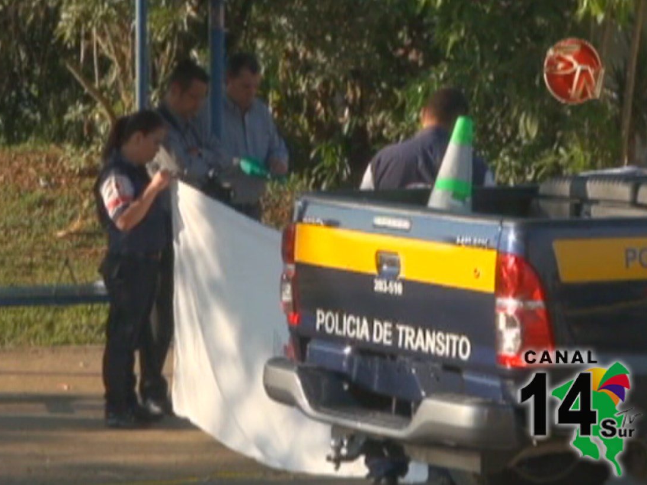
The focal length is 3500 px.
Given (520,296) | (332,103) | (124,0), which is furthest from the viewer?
(332,103)

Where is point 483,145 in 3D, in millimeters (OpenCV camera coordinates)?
(1334, -815, 29312)

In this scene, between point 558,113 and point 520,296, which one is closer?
point 520,296

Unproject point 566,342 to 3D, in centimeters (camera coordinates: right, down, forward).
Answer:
(91, 38, 1309)

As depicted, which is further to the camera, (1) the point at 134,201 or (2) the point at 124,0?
(2) the point at 124,0

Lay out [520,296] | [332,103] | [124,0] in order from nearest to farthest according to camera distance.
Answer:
[520,296] < [124,0] < [332,103]

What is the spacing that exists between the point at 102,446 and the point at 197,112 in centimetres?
229

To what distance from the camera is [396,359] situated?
14336 mm

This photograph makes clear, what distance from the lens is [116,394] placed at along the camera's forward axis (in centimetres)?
1859

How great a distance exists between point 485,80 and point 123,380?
9.80 metres

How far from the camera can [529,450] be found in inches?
533

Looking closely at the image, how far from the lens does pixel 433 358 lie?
1391 cm

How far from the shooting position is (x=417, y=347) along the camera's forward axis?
1405cm

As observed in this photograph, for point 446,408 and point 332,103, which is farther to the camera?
point 332,103

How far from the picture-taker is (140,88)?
20969 mm

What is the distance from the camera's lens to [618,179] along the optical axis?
620 inches

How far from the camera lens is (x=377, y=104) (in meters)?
32.0

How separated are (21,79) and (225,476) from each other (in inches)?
898

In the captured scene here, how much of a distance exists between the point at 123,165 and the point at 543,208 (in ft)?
8.63

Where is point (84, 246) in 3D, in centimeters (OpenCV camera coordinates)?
(-215, 4, 3153)

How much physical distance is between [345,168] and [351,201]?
18492 millimetres

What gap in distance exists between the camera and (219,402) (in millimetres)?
18203

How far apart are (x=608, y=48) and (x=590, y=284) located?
16744mm
